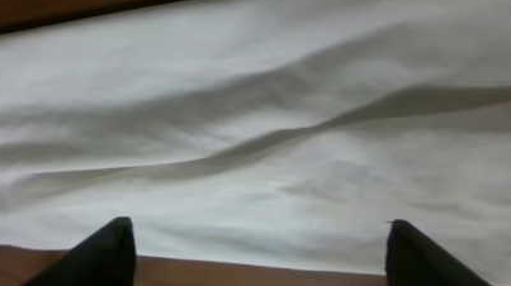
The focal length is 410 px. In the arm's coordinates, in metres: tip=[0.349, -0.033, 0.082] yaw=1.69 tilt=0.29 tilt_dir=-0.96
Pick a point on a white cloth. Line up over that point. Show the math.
White cloth: at (266, 119)
Where the gripper would land: (320, 68)
Error right in the image ≈ -0.023 m
Error up in the image ≈ -0.029 m
Image right, in the arm's axes = (cos(yaw), sin(yaw)) = (cos(1.69), sin(1.69)) = (-0.119, 0.993)
Image up, in the arm's axes = (-sin(yaw), cos(yaw)) = (-0.993, -0.119)
Move = error right * image right + error up * image up = -0.023 * (-0.119, 0.993) + (-0.029) * (-0.993, -0.119) = (0.032, -0.019) m
New position = tip + move = (0.349, -0.033) + (0.032, -0.019) = (0.381, -0.052) m
Length of the move = sqrt(0.032^2 + (-0.019)^2) = 0.037 m
Lined up to begin with (within 0.02 m)? 0.037 >= 0.02, so no
